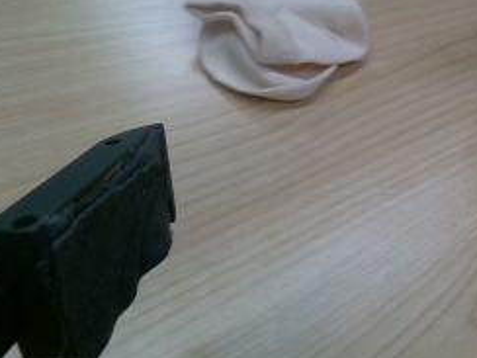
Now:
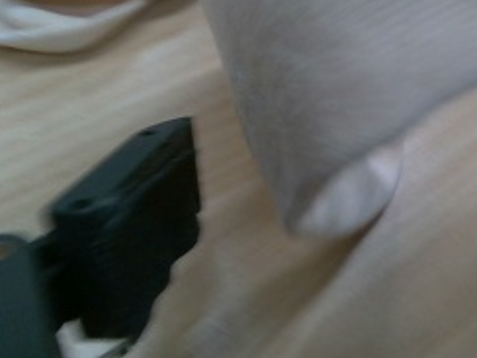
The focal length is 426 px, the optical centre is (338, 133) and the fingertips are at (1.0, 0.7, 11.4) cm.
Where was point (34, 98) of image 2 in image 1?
[282, 129]
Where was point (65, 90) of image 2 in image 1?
[299, 124]
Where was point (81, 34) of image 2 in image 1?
[306, 88]
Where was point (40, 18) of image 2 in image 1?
[282, 79]
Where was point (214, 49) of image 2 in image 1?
[381, 98]
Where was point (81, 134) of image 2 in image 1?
[316, 151]
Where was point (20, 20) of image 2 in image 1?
[271, 81]
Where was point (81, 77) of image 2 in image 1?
[305, 116]
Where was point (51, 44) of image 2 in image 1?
[289, 95]
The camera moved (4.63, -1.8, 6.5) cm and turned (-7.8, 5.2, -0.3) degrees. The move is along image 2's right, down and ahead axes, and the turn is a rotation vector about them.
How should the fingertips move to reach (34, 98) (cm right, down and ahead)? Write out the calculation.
Same point in image 1: (282, 129)
Lens distortion: small
With the camera's turn undone = (282, 129) rotated by (7.8, -5.2, 0.3) degrees = (241, 70)
Shift in x = 241 − 34 = 207 px
Pixels from centre = 241 − 338 = -97 px
Depth = (focal length × move right − pixels from centre × move ahead) ÷ shift = (426 × 4.63 − (-97) × 6.5) ÷ 207 = (1972.38 − (-630.5)) ÷ 207 = 2602.88 ÷ 207 = 12.6 cm
Right of the camera = (x − centre x) × depth ÷ focal length = (34 − 338) × 12.6 ÷ 426 = -9.0 cm
Down from the camera = (y − centre y) × depth ÷ focal length = (98 − 133) × 12.6 ÷ 426 = -1.0 cm
Offset = (right, down, depth) − fingertips = (-9.0, -1.0, 12.6) − (1.0, 0.7, 11.4) = (-10.0, -1.7, 1.2) cm
Is that point where the fingertips would close? no
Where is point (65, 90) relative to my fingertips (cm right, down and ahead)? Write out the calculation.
Same point in image 1: (299, 124)
Lens distortion: small
With the camera's turn undone = (299, 124) rotated by (7.8, -5.2, 0.3) degrees = (259, 65)
Shift in x = 259 − 65 = 194 px
Pixels from centre = 259 − 338 = -79 px
Depth = (focal length × move right − pixels from centre × move ahead) ÷ shift = (426 × 4.63 − (-79) × 6.5) ÷ 194 = (1972.38 − (-513.5)) ÷ 194 = 2485.88 ÷ 194 = 12.8 cm
Right of the camera = (x − centre x) × depth ÷ focal length = (65 − 338) × 12.8 ÷ 426 = -8.2 cm
Down from the camera = (y − centre y) × depth ÷ focal length = (90 − 133) × 12.8 ÷ 426 = -1.3 cm
Offset = (right, down, depth) − fingertips = (-8.2, -1.3, 12.8) − (1.0, 0.7, 11.4) = (-9.2, -2.0, 1.4) cm
Is that point where the fingertips would close? no
